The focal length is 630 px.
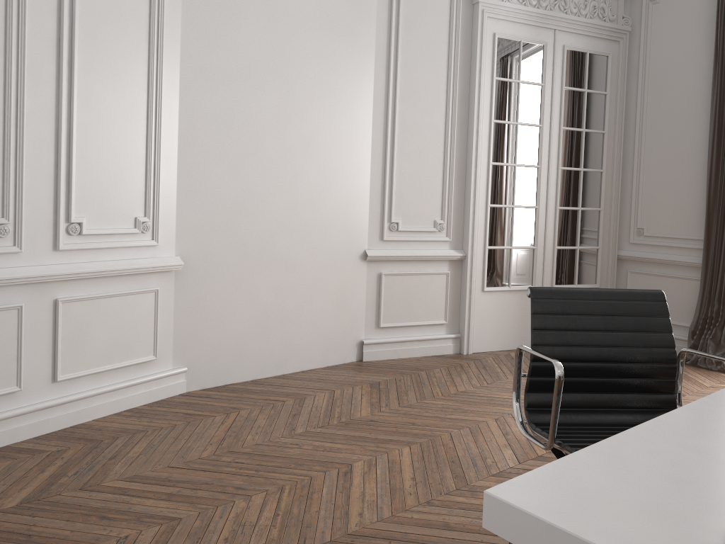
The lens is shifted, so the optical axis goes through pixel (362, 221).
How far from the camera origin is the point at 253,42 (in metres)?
3.90

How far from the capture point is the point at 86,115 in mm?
3141

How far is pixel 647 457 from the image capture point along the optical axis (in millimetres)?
1133

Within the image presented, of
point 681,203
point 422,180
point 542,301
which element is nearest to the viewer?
point 542,301

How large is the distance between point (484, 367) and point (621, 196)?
2187mm

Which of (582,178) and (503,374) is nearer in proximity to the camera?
(503,374)

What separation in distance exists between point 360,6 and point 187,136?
1.63 metres

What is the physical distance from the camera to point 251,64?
3.89 meters

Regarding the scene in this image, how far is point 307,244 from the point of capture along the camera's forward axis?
424 centimetres

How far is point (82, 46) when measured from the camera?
310cm

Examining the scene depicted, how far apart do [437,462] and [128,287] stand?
73.0 inches

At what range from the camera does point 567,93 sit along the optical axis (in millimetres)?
5223

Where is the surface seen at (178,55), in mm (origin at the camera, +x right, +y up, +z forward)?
(-1056, 948, 3583)

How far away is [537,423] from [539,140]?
3533mm

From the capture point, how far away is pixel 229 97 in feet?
12.5

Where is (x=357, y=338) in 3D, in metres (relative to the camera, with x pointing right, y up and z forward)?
(-0.03, -0.86, 4.58)

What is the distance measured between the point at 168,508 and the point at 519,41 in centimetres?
415

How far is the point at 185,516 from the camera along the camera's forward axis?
231 cm

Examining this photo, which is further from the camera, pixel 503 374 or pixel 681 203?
pixel 681 203

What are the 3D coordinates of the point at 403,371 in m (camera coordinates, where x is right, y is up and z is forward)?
(0.29, -1.05, 4.35)

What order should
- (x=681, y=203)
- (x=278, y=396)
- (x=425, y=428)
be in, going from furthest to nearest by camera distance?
(x=681, y=203) > (x=278, y=396) > (x=425, y=428)

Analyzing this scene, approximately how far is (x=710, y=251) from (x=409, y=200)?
2410 mm

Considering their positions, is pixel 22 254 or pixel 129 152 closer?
pixel 22 254
